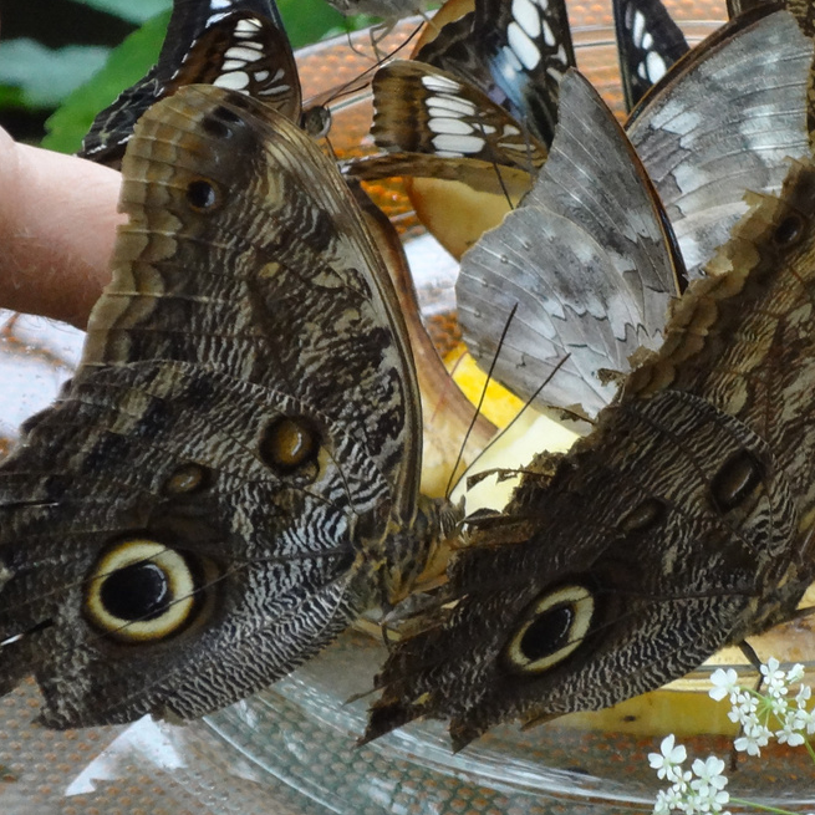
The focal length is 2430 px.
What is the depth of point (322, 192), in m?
0.294
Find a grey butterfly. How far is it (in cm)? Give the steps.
Position in the image: (632, 214)
Edge pixels: (495, 376), (794, 24)
Apparent size = sqrt((794 - 495)^2 + (376 - 24)^2) = 462 px
Actual size ≈ 6.5 cm
Distance = focal length * actual size / apparent size = 2430 * 6.5 / 462 = 34.2 cm
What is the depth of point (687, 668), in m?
0.308
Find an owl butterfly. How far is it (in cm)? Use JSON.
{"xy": [673, 482], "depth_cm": 29.3}
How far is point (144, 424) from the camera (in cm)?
29.5
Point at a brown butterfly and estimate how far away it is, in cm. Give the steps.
Position in the image: (207, 441)
Edge pixels: (71, 726), (332, 161)
Apparent size = sqrt((332 - 71)^2 + (726 - 161)^2) = 622 px
Actual size ≈ 7.7 cm
Distance = focal length * actual size / apparent size = 2430 * 7.7 / 622 = 30.1 cm
